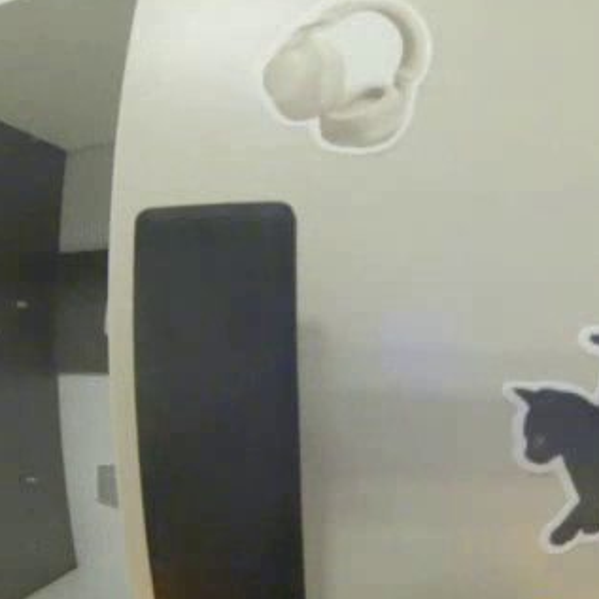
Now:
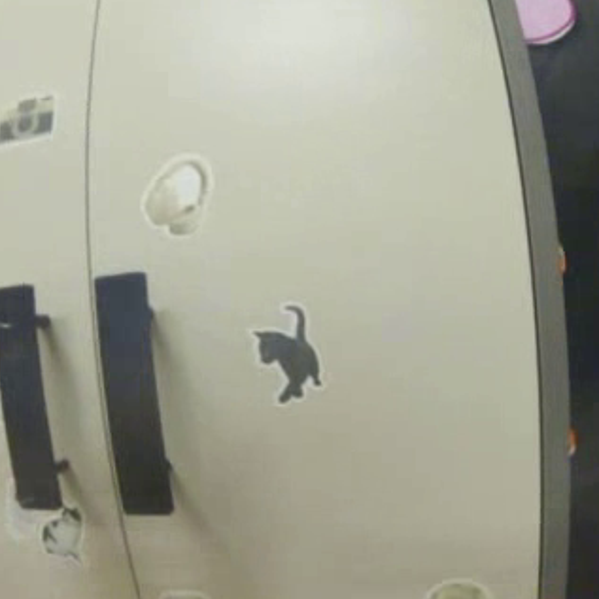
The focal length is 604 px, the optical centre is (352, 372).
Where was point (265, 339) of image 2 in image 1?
[526, 396]
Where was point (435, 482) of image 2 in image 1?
out of view
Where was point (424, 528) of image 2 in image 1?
out of view
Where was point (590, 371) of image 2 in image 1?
out of view
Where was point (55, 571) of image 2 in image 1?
out of view
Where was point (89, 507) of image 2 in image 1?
out of view
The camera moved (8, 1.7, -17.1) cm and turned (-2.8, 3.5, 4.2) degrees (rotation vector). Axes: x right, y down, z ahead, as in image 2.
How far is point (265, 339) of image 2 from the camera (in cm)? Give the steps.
In image 1: (526, 396)
Lens distortion: small
Corrected for the turn = (526, 396) rotated by (2.8, -3.5, -4.2) degrees = (487, 355)
Parallax in x = 487 - 265 = 222 px
Pixels from centre = 487 - 352 = 135 px
Depth = (focal length * move right - pixels from centre * move ahead) / parallax = (604 * 8 - 135 * (-17.1)) / 222 = (4832 - (-2308.5)) / 222 = 7140.5 / 222 = 32.2 cm
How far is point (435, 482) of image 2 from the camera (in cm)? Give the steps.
In image 1: out of view, so can't triangulate
Estimated depth ≈ 32.1 cm
